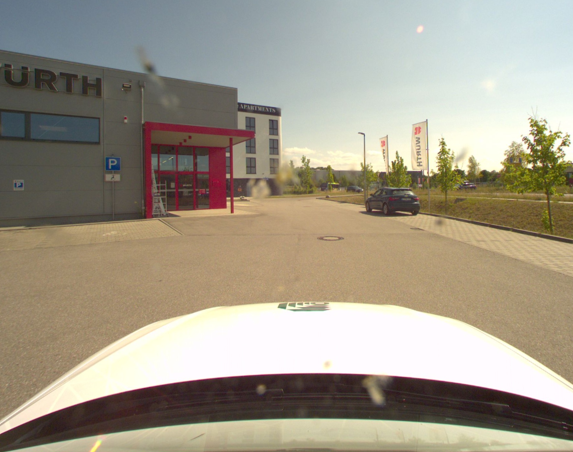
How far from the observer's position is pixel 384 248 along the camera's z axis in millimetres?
7592

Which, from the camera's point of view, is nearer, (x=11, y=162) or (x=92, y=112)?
(x=11, y=162)

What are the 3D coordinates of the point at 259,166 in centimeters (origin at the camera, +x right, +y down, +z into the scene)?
(-422, -944, 4963)

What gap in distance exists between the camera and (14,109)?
1217 centimetres

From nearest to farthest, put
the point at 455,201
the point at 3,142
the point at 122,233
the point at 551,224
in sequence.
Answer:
1. the point at 122,233
2. the point at 3,142
3. the point at 551,224
4. the point at 455,201

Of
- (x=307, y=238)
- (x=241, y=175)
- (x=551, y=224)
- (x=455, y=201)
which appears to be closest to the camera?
(x=307, y=238)

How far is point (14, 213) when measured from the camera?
498 inches

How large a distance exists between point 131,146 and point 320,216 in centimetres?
929

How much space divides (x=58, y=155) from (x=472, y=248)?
15225 mm

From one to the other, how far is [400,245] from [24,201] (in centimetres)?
1407

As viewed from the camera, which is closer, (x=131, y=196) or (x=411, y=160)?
(x=131, y=196)

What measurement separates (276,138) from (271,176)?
635cm

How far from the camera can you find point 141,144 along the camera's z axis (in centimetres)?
1431

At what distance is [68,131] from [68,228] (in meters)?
4.13

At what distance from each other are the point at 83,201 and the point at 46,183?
4.74 ft

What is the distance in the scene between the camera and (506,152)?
162ft

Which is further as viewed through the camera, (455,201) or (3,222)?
(455,201)

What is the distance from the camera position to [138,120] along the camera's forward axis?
46.9 ft

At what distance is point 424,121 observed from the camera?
24.1 metres

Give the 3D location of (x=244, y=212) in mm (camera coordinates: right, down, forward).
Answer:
(-2252, -748, 17386)

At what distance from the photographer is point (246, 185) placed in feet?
160

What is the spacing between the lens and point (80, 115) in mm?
13203

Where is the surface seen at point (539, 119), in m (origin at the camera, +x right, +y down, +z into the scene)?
(11.54, -4.74, 13.29)
